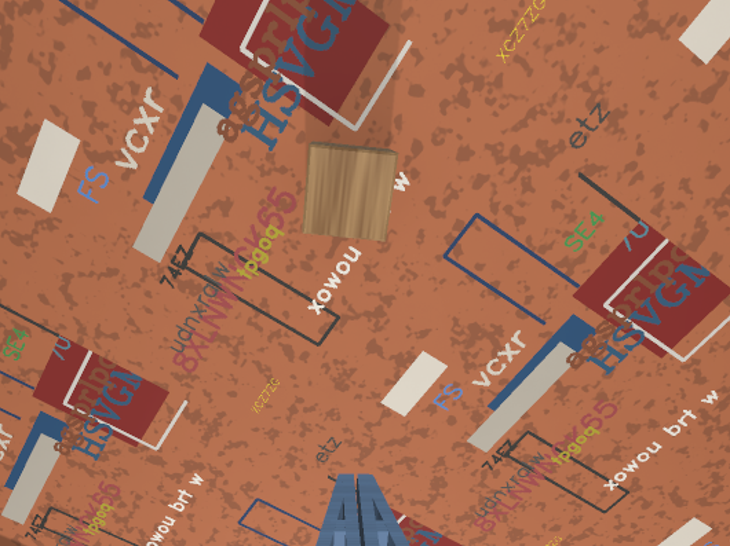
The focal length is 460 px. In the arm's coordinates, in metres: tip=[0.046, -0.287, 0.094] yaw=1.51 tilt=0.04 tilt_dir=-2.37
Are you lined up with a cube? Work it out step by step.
Cube: at (349, 190)
Going straight down, the gripper lands at: (345, 297)
Offset right in the image ≈ -0.002 m
Offset up in the image ≈ 0.064 m
Image right, in the arm's axes = (cos(yaw), sin(yaw)) = (cos(1.51), sin(1.51)) = (0.061, 0.998)
Image up, in the arm's axes = (-sin(yaw), cos(yaw)) = (-0.998, 0.061)
Move = offset right · image right + offset up · image up = -0.002 · (0.061, 0.998) + 0.064 · (-0.998, 0.061) = (-0.064, 0.002) m
New position = tip + move = (0.046, -0.287) + (-0.064, 0.002) = (-0.018, -0.285) m
Length of the move = √((-0.064)² + 0.002²) = 0.064 m
Lined up (within 0.02 m)? 0.064 ≥ 0.02, so no
